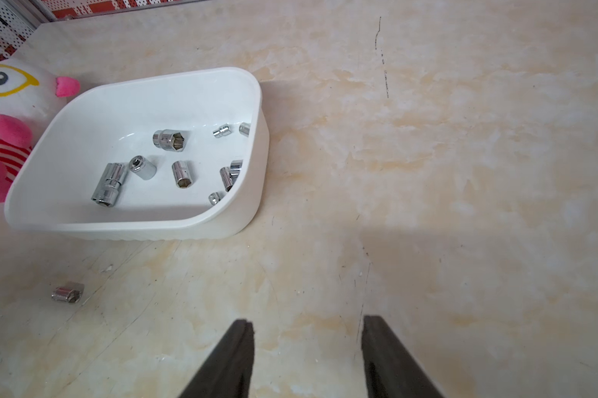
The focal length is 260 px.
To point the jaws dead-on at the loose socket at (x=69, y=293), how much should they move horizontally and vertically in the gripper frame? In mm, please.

Move 229mm left and 106mm down.

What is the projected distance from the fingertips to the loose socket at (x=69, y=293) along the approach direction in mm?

117mm in the pointing direction.

